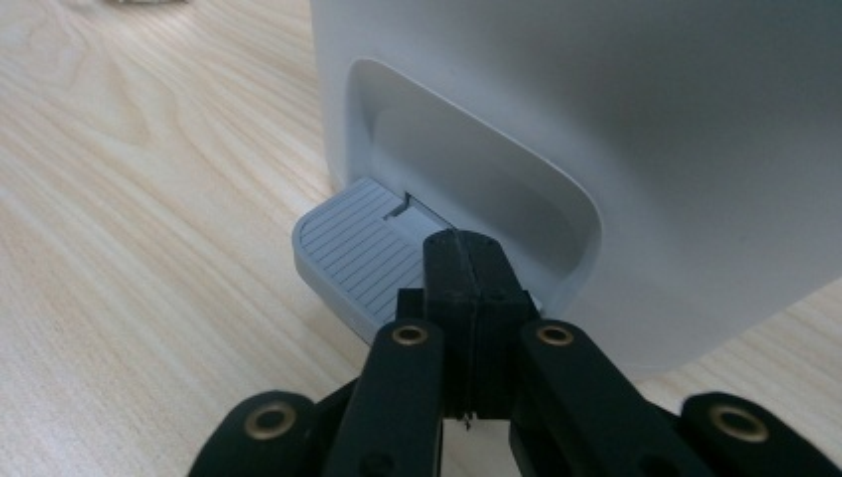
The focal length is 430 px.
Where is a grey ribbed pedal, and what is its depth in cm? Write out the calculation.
Position in the image: (358, 239)
Edges: (319, 296), (410, 204)
Apparent size = sqrt((410 - 319)^2 + (296 - 204)^2) = 129 px
Physical size ≈ 3.9 cm
Distance from the camera = focal length * physical size / apparent size = 430 * 3.9 / 129 = 13.0 cm
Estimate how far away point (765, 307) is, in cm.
8.6
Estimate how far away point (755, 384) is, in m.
0.142
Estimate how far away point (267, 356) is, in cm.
12.9
